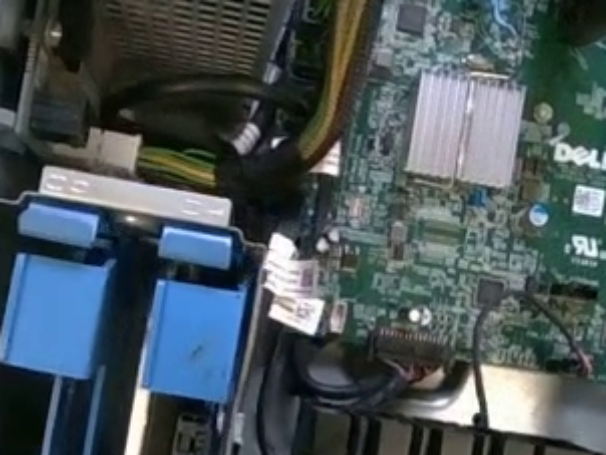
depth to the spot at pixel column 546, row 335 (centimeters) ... 34.0
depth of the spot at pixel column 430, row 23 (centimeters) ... 34.2
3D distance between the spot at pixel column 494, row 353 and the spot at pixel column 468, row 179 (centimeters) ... 7.4
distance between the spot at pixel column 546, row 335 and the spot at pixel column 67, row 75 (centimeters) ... 22.7
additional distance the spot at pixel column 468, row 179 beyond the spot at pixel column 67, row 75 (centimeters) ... 11.5
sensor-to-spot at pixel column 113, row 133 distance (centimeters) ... 23.8
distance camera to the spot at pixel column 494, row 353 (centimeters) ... 33.7
